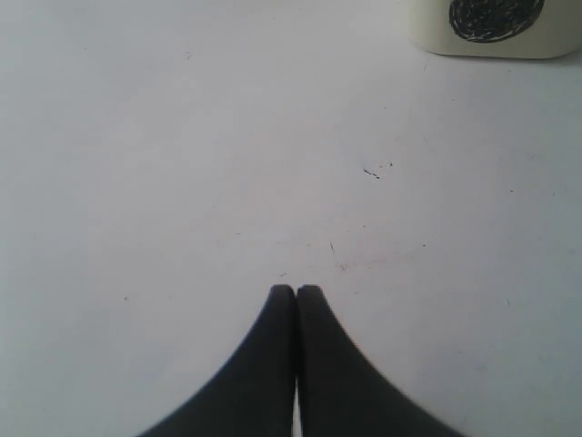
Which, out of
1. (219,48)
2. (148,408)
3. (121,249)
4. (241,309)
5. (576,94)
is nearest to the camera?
(148,408)

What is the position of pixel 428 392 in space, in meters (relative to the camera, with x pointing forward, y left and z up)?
(0.222, -0.069, -0.096)

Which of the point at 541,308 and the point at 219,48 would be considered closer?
the point at 541,308

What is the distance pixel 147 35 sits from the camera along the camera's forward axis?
0.529 m

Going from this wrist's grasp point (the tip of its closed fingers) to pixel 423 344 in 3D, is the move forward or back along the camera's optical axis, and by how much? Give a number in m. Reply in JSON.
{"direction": "forward", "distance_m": 0.116}

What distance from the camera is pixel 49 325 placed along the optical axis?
10.81 inches

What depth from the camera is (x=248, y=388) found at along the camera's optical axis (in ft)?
0.235

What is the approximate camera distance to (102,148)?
1.315 ft

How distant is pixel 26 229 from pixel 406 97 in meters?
0.329

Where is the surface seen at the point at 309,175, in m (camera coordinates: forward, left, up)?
(0.348, -0.016, 0.018)

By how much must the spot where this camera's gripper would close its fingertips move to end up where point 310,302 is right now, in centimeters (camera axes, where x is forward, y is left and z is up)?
(-1.4, -0.3, 0.7)

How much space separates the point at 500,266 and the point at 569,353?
0.190ft

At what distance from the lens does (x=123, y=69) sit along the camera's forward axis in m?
0.488

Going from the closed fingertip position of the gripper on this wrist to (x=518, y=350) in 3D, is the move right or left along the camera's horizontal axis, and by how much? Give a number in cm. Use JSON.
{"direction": "right", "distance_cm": 11.5}

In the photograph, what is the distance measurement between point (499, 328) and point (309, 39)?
1.161ft

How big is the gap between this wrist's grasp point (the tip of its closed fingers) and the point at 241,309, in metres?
0.151

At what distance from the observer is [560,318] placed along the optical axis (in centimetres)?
24.0

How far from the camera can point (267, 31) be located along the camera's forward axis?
502 mm

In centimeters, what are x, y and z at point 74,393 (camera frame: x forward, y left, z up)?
(24.5, 11.7, -10.6)

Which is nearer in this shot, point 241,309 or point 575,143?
point 241,309

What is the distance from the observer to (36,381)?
25.3 cm

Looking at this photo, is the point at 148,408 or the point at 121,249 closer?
the point at 148,408

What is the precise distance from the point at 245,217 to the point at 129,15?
1.260 feet

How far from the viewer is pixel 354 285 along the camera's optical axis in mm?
269

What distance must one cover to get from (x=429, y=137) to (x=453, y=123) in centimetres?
2.7

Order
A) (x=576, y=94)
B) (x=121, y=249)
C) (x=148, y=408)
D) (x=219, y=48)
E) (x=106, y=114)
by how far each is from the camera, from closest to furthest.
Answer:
1. (x=148, y=408)
2. (x=121, y=249)
3. (x=576, y=94)
4. (x=106, y=114)
5. (x=219, y=48)

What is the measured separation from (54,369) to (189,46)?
0.363m
